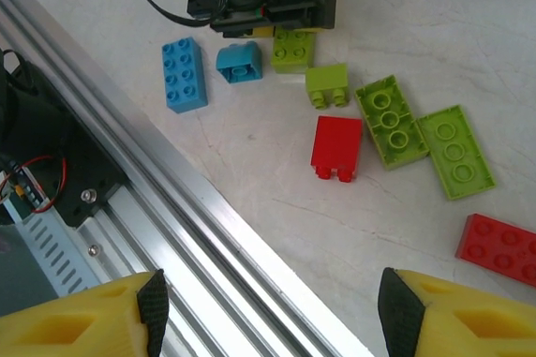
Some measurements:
To tow the flat blue brick at <184, 73> closer to the centre of the photo, which side of it should the rope be tied to, right or left?
Answer:
right
Suppose a caption reads 'the flat blue brick at <184, 73> appears on the right side of the red brick at <336, 146>'. Is the caption correct?
Answer:
no
